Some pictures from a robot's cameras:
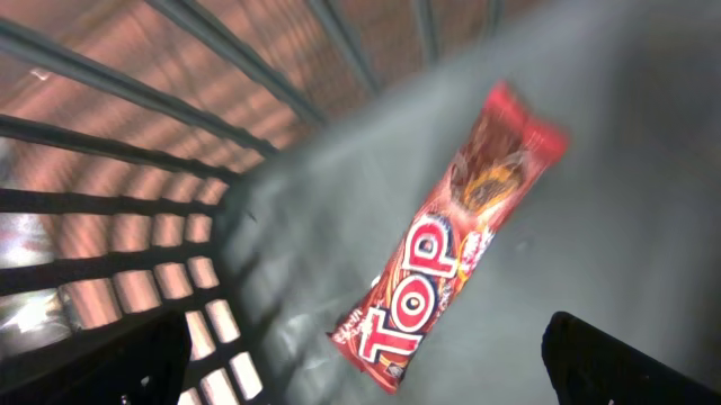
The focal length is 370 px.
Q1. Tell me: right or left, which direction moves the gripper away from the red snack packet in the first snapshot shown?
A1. Left

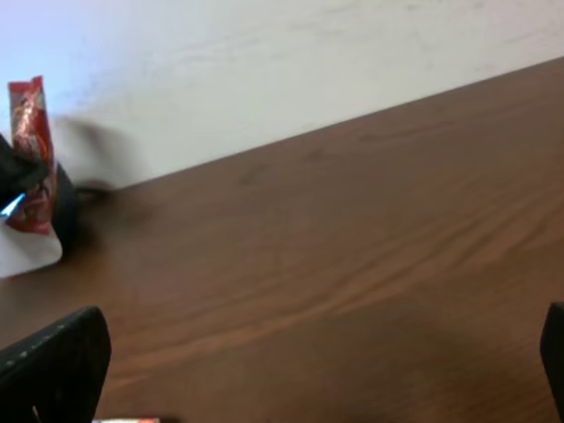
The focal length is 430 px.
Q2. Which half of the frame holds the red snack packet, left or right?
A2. Left

